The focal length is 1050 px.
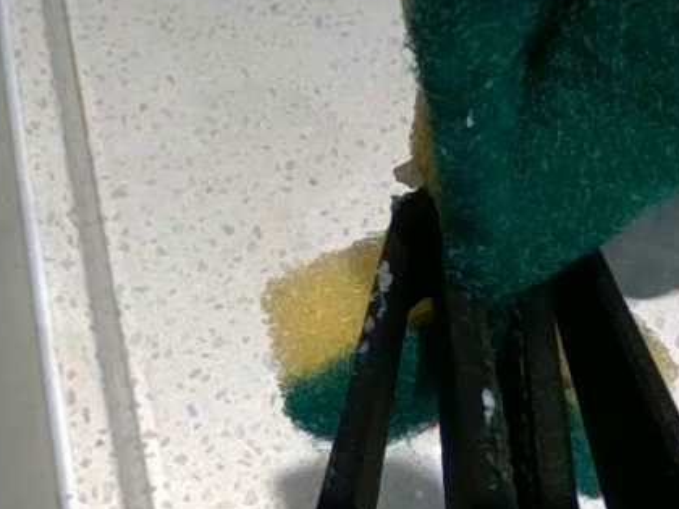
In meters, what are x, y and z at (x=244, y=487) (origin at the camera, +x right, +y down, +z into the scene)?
(-0.028, 0.071, 0.323)

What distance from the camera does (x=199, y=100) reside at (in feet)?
1.278

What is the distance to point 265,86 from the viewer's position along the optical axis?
39.1 cm

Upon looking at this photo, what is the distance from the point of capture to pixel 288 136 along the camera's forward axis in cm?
38.1

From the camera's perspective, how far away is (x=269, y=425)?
13.05 inches

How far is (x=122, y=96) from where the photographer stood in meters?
0.392

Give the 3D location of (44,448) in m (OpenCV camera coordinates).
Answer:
(-0.076, 0.050, 0.277)

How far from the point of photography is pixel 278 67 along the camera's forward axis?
0.395 metres

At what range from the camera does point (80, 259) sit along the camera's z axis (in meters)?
0.314

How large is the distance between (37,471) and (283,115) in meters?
0.169

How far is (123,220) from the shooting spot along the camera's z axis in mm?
369

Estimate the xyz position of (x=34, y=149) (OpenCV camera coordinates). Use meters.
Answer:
(-0.094, -0.033, 0.331)

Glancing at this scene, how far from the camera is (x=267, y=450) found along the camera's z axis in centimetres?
32.8
